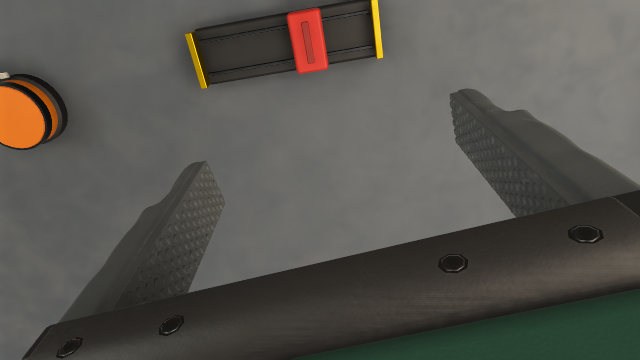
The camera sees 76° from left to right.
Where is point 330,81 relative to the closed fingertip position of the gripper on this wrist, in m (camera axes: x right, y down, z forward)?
(0.005, -0.081, 0.204)

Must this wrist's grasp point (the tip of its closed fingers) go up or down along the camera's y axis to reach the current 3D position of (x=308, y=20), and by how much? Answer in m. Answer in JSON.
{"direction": "up", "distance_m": 0.118}

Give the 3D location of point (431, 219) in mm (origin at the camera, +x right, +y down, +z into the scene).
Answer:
(125, 44, 458)

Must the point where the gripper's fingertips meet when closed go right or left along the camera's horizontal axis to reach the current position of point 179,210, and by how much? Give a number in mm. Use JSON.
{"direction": "left", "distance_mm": 56}

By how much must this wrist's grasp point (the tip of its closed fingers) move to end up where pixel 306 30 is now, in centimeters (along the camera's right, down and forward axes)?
(-1.6, -11.1, 15.3)

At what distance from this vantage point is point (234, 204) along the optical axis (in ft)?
1.476

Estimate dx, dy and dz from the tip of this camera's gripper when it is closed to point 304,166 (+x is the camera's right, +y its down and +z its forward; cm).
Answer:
(-2.1, -0.1, 24.4)

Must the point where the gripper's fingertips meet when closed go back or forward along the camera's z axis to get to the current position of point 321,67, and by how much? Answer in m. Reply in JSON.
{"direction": "forward", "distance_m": 0.168}

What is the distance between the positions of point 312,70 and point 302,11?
0.048 m

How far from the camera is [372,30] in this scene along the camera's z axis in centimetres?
35.3

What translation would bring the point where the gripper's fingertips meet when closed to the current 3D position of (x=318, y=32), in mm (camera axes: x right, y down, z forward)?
(-6, -110, 155)

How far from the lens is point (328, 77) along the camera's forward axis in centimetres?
38.7

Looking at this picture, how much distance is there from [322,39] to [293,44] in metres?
0.025

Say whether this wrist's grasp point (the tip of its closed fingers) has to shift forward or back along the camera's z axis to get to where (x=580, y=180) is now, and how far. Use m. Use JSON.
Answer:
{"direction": "back", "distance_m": 0.092}

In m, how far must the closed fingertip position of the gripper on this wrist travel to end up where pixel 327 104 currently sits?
0.222

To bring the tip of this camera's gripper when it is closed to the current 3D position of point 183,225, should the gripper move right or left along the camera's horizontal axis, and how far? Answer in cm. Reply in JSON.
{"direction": "left", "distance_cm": 5.4}

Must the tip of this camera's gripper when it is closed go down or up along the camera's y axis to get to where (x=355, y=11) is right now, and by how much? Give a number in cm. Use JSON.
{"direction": "up", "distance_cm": 13.1}

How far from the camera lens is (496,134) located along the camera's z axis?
0.127 m

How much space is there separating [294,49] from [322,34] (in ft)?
0.087

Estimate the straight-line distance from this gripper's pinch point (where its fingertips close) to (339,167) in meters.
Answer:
0.245
